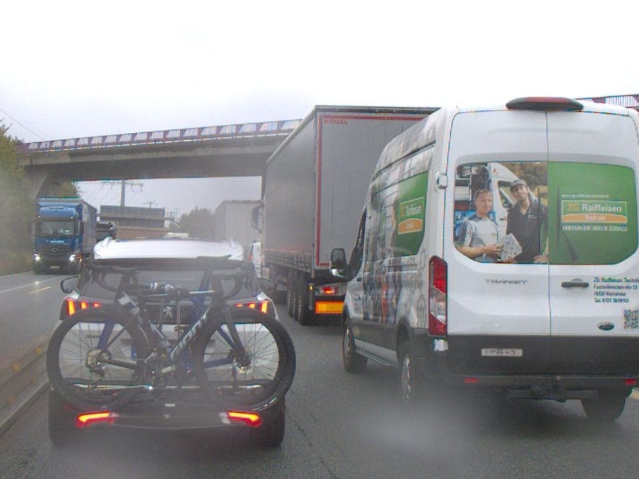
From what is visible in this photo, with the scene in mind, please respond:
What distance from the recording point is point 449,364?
9117mm

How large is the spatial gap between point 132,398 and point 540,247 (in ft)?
12.7

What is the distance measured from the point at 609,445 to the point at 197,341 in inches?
148

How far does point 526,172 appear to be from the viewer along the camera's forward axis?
928cm

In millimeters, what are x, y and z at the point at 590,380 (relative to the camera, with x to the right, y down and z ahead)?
(2218, 1113, 9187)

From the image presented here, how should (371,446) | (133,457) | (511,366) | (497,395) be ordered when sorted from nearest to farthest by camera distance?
1. (133,457)
2. (371,446)
3. (511,366)
4. (497,395)

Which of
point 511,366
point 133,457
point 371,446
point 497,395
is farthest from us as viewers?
point 497,395

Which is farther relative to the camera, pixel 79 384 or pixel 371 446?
pixel 371 446

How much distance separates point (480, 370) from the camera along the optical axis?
9.11 metres

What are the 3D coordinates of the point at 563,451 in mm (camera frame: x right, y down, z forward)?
(1903, 1588, 8728)

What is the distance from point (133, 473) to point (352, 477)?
57.5 inches

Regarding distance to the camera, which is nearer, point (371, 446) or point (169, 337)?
point (169, 337)

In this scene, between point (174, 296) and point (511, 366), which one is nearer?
point (174, 296)

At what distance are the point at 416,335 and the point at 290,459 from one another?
3.38 meters

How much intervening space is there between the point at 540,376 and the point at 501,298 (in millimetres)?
683

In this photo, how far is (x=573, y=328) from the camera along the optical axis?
922 centimetres

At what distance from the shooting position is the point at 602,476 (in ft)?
25.5

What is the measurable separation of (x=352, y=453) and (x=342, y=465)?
3.82 ft

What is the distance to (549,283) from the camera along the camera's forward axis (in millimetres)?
9250

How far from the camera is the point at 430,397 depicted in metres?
9.51

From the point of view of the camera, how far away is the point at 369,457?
8026mm

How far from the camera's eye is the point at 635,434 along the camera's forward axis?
935 centimetres

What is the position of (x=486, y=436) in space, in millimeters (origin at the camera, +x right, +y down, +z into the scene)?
(1363, 1543, 9098)
